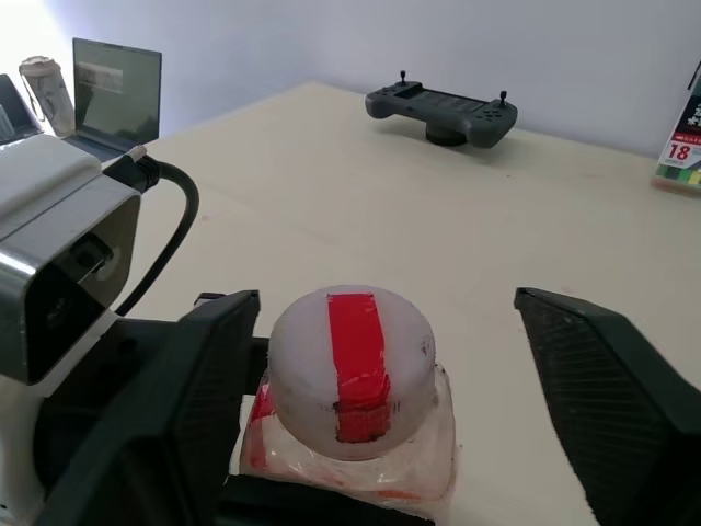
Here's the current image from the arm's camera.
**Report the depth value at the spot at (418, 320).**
about 0.091m

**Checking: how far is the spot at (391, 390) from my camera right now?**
about 0.084m

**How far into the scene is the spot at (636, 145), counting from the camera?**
about 0.548m

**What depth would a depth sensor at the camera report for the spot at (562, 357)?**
about 0.083m

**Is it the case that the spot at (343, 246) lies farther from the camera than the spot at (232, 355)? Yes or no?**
yes

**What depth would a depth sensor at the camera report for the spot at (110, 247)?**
about 0.113m

